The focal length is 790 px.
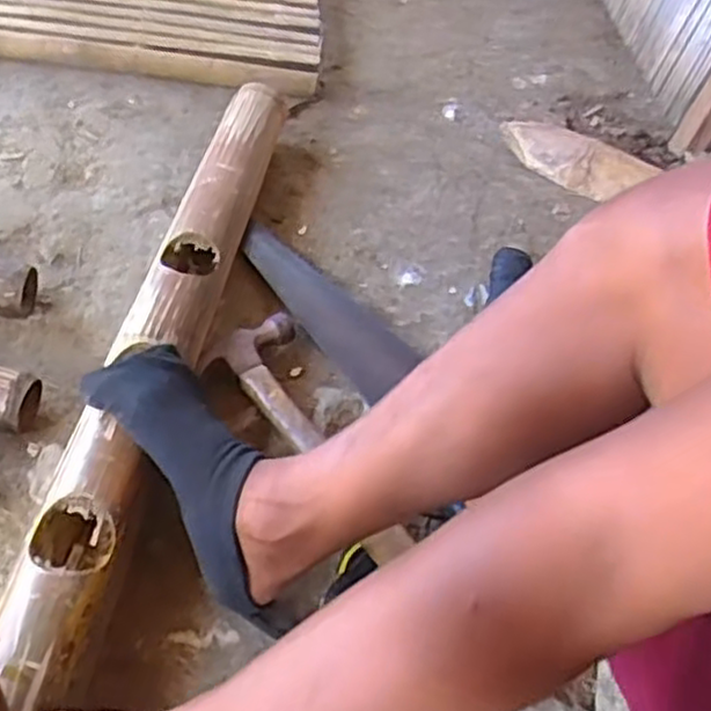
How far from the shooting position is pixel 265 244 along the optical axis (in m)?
0.916

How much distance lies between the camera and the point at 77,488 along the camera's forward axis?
1.990ft

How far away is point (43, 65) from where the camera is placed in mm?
1066

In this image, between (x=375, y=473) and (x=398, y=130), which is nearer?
(x=375, y=473)

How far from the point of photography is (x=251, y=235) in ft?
3.033

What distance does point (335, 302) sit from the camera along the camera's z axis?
88.0cm

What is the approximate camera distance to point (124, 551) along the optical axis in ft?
1.954

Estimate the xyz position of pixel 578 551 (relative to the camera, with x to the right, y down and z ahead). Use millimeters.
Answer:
(85, 74, 329)

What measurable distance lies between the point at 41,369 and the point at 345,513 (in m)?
0.378

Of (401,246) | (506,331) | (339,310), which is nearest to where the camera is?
(506,331)

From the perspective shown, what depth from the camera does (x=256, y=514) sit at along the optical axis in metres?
0.596

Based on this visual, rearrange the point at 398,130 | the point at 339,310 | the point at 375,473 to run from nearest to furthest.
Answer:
the point at 375,473 → the point at 339,310 → the point at 398,130

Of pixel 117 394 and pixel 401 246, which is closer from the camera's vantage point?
pixel 117 394

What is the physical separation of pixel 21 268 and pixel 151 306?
159 mm

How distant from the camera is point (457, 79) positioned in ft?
4.100

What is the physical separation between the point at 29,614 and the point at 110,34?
2.801 feet

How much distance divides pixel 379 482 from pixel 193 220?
0.396m

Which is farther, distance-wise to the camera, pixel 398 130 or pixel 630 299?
pixel 398 130

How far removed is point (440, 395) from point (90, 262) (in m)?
0.513

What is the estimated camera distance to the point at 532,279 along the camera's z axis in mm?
481

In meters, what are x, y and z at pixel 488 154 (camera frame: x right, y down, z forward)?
(0.189, -0.292, 1.135)

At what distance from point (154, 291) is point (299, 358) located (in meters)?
0.171

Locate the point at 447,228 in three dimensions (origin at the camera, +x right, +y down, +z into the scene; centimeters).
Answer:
(11.6, -16.6, 101.8)
